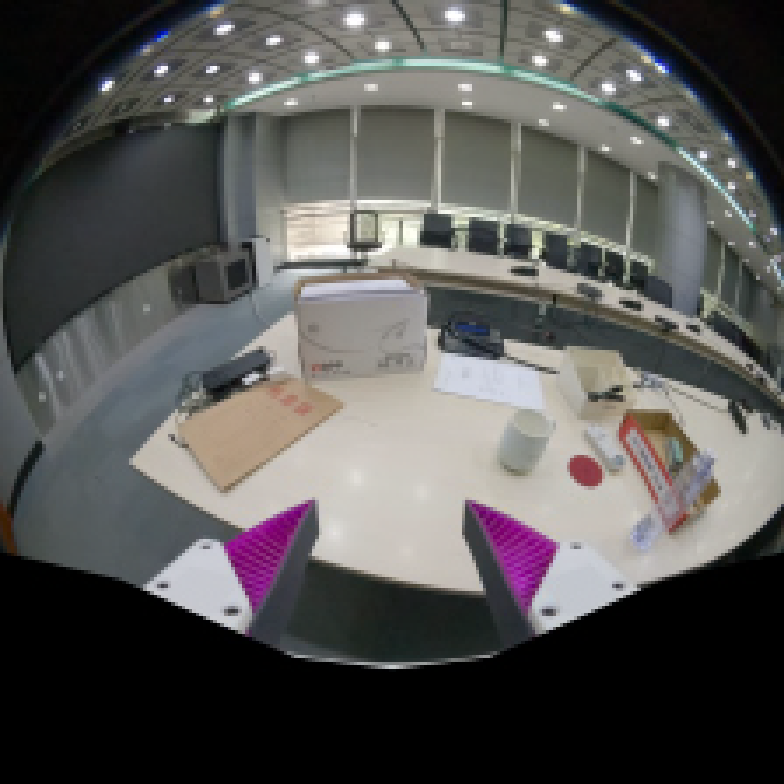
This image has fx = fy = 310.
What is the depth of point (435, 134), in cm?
360.8
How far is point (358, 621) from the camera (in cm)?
89.7
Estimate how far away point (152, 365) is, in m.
2.185
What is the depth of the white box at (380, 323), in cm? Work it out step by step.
Real size ≈ 30.3 cm
Edges: (300, 329), (426, 320)
Apparent size = √((426 − 300)² + (329 − 320)²) = 126 px
Depth = focal length × real size / apparent size = 310 × 30.3 / 126 = 74.5 cm
